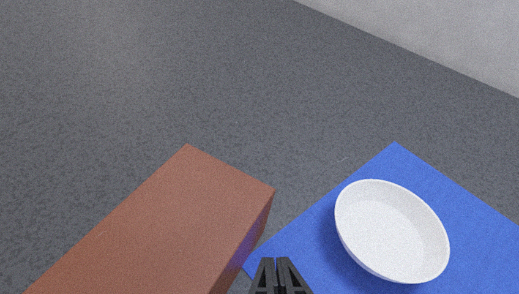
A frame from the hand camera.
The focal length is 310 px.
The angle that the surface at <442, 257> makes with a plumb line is 18°.
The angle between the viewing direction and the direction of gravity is 45°.
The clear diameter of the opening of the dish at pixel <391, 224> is 103 mm.
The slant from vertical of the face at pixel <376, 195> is 30°.
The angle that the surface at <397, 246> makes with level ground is 0°.
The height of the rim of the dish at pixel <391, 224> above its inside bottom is 21 mm.
